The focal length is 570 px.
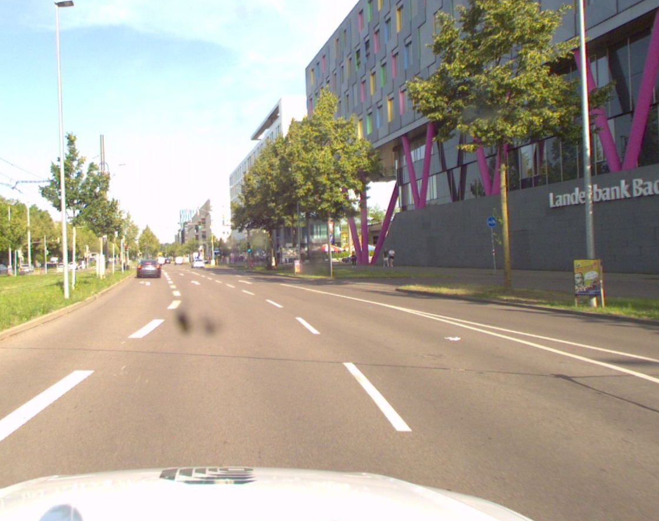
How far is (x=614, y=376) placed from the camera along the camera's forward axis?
7490 mm

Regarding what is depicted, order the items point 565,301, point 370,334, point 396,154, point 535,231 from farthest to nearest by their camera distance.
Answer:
point 396,154, point 535,231, point 565,301, point 370,334

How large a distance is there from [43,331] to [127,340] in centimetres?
226

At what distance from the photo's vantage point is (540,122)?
2000 cm

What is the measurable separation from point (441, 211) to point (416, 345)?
39.7 meters

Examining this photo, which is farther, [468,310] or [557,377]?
[468,310]

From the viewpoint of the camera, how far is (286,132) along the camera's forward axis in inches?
1890

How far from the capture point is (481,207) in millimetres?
42852

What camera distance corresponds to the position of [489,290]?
21565 mm

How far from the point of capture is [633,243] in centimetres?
3105

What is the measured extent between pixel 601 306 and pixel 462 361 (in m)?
8.99

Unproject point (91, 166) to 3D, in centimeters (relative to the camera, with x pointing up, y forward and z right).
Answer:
(394, 2251, -1009)

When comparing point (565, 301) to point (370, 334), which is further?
point (565, 301)

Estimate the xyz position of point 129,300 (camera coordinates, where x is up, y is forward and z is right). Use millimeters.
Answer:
(-1323, 18295, -6767)

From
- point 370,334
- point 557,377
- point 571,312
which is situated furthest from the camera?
point 571,312

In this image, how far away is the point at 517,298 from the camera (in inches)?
735

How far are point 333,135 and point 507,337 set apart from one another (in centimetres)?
2949

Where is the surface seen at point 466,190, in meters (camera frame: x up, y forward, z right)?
(5.43, 48.31, 9.96)

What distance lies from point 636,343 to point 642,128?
23.5 m

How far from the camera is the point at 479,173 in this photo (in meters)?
46.4

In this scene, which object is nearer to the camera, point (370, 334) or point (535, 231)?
point (370, 334)

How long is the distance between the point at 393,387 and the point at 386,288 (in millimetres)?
19158

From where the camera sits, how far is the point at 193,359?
25.7 ft
